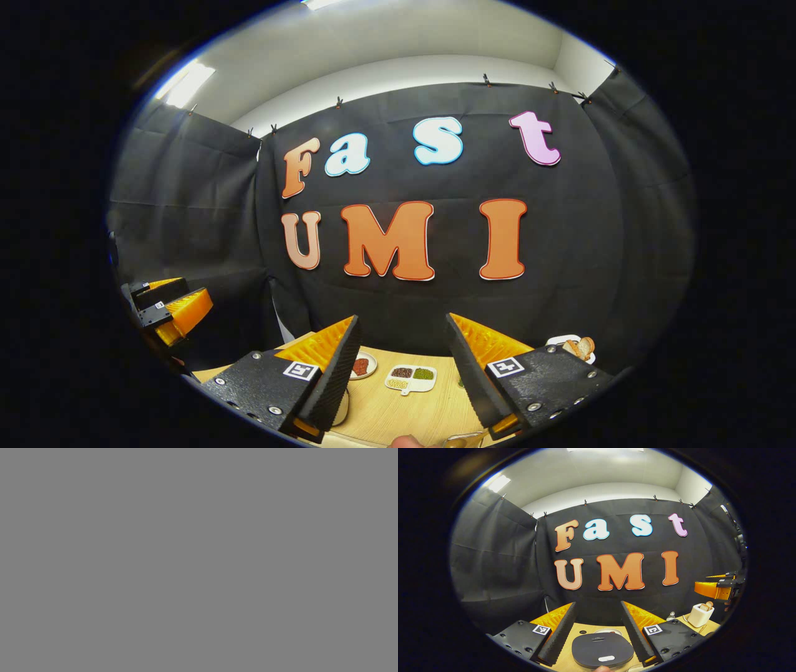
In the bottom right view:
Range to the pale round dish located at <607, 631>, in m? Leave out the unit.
0.587
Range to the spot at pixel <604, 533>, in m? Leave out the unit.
0.780
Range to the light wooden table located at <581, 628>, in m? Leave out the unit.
0.657
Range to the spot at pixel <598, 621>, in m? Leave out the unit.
0.733
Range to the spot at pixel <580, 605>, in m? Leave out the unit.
0.797
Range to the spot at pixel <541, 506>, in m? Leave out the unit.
1.235
